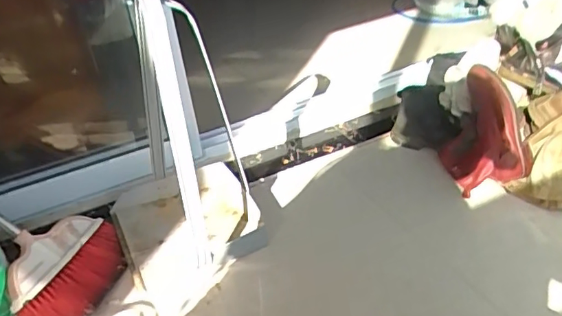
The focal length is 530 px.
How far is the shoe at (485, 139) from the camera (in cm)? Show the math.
Edge pixels: (473, 66), (516, 180)
Real size across the line of sight ≈ 25.9 cm
Size in the image = √((516 - 473)² + (180 - 66)²) = 122 px
Distance = focal length · real size / size in the image = 530 · 25.9 / 122 = 112.5 cm
